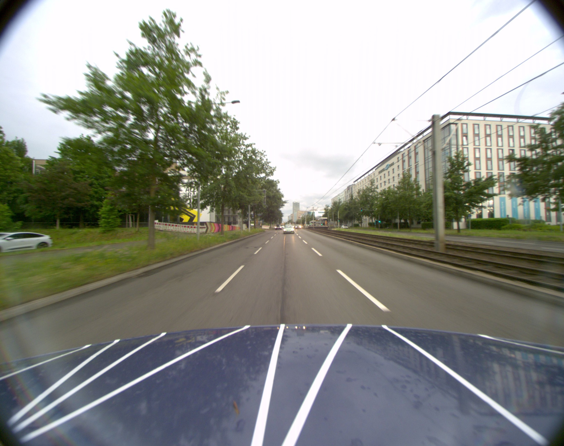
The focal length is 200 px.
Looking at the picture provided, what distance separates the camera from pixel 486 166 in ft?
144

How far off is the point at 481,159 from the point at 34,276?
6545cm

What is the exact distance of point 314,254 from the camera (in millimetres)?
10423

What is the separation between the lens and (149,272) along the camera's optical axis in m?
7.15

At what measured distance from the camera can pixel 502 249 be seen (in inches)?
461

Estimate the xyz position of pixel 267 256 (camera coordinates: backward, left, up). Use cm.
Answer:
(-1040, 83, -163)

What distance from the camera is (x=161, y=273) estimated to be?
7206mm

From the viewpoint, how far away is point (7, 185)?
25.1 metres

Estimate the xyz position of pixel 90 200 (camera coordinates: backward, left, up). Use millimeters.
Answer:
(-23178, 22495, 2855)

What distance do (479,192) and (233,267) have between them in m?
32.8

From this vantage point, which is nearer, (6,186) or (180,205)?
(180,205)

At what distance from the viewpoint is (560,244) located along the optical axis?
638 inches

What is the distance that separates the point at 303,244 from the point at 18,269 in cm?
1321

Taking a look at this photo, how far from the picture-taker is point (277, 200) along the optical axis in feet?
135

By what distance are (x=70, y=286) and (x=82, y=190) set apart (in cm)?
2255

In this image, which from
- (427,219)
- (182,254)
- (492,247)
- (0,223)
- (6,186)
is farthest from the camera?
(427,219)

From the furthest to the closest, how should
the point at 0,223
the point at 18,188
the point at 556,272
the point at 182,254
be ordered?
the point at 18,188 > the point at 0,223 > the point at 182,254 > the point at 556,272

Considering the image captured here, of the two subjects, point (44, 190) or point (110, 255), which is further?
point (44, 190)

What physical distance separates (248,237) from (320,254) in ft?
53.2

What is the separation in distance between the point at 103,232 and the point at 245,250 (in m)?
17.0

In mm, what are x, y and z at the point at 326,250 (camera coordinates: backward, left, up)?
(-12009, -2645, -1515)

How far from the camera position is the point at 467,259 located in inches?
344

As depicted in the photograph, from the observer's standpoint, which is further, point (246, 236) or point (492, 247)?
point (246, 236)
